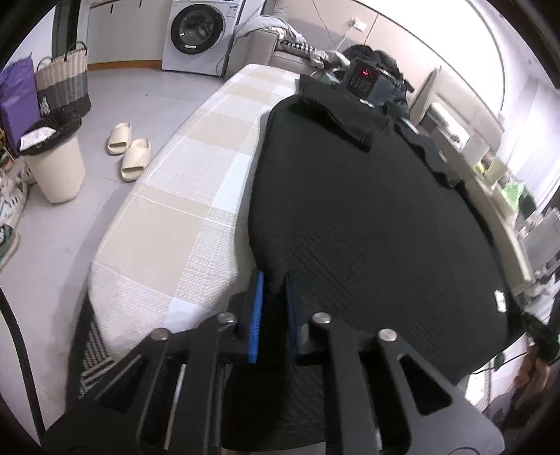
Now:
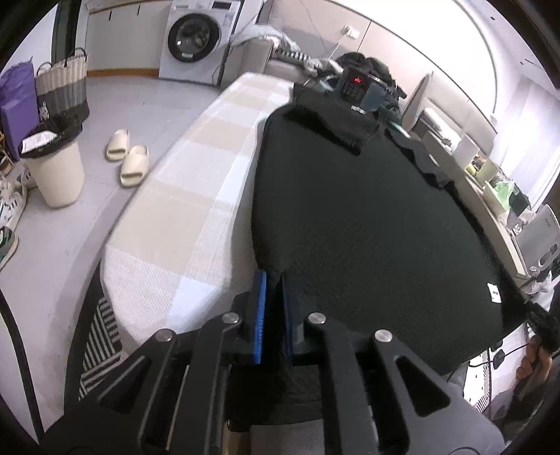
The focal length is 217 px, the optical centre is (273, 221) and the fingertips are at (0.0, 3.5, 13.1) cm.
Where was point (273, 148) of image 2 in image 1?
[276, 145]
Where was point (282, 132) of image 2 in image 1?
[287, 127]
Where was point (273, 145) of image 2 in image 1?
[277, 141]
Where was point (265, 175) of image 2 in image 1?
[266, 175]
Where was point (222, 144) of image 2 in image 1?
[221, 140]
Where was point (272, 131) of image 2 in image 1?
[275, 126]
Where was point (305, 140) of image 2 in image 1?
[312, 136]
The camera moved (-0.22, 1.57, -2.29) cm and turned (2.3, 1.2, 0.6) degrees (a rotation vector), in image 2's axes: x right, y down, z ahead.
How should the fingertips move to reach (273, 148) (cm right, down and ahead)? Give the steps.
In image 1: (276, 145)
Lens distortion: small
Corrected for the turn = (276, 145) rotated by (-2.3, -1.2, -0.6) degrees = (271, 155)
Disparity in y = 155 - 148 = 7 px, too small to triangulate
Estimated depth ≈ 27.8 cm
Right of the camera ≈ 0.0 cm
Down from the camera ≈ -9.7 cm
Offset = (right, down, depth) - fingertips = (0.0, -9.7, 27.8) - (0.0, 3.5, 13.1) = (0.0, -13.2, 14.7) cm
If I closed now, would that point be between the fingertips? no
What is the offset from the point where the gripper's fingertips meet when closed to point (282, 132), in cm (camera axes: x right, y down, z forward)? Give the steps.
In image 1: (287, 127)
Lens distortion: small
Corrected for the turn = (287, 127) rotated by (-2.3, -1.2, -0.6) degrees = (281, 137)
Disparity in y = 137 - 132 = 5 px, too small to triangulate
Estimated depth ≈ 32.2 cm
Right of the camera ≈ 1.5 cm
Down from the camera ≈ -14.0 cm
Offset = (right, down, depth) - fingertips = (1.5, -14.0, 32.2) - (0.0, 3.5, 13.1) = (1.5, -17.5, 19.1) cm
If I closed now, would that point be between the fingertips? no
